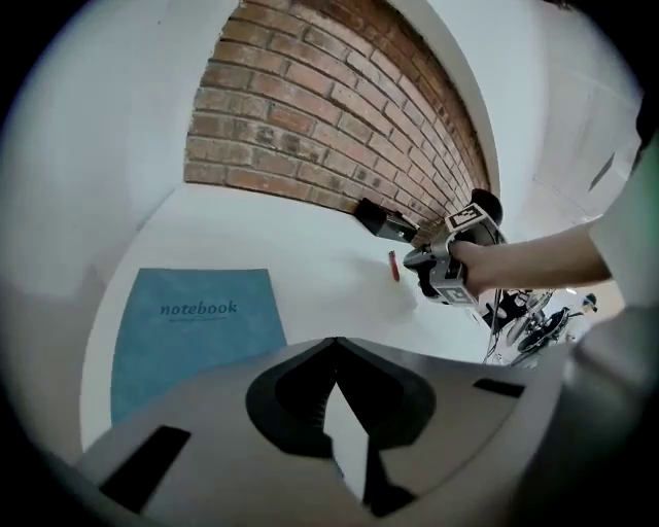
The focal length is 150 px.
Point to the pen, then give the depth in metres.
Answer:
[392,267], 0.370 metres

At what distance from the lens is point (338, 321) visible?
185 mm

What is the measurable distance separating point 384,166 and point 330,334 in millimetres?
573

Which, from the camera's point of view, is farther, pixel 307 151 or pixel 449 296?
pixel 307 151

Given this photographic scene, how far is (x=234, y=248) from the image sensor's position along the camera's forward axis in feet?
0.659

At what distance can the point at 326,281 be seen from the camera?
0.233 metres

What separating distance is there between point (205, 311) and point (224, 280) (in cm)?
4.1

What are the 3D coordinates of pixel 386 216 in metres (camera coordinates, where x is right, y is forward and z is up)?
(0.173, 0.469, 0.140)

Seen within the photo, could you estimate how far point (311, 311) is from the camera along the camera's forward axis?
18.1 cm

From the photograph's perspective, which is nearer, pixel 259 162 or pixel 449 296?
pixel 449 296

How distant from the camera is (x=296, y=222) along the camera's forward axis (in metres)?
0.339

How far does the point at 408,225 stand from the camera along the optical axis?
56.2 cm

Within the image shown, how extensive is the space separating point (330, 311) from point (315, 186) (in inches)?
15.61

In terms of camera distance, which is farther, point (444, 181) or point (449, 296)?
point (444, 181)

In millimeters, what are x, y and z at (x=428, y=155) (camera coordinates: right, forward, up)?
(421, 537, 457)

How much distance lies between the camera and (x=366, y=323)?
0.200 m

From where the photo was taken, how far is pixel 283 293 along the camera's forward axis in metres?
0.183

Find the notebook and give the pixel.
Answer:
(191, 329)

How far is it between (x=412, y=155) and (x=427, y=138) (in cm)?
11.1
